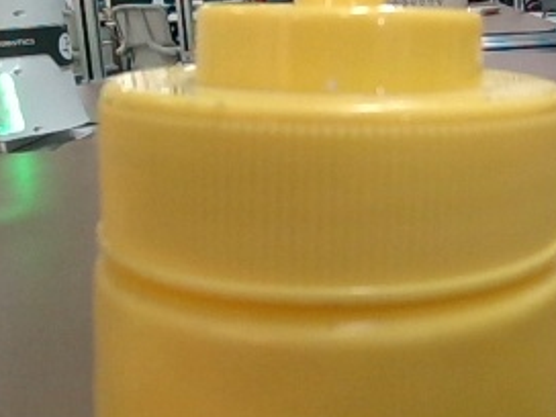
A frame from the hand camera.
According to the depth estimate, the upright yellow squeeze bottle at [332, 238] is 7.5 cm from the camera.
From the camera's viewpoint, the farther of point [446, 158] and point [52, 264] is point [52, 264].
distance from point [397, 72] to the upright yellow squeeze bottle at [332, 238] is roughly 1.9 cm
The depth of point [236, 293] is 7.8 cm.
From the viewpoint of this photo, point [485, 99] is 7.9 cm away.
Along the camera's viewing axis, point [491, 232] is 7.7 cm out.
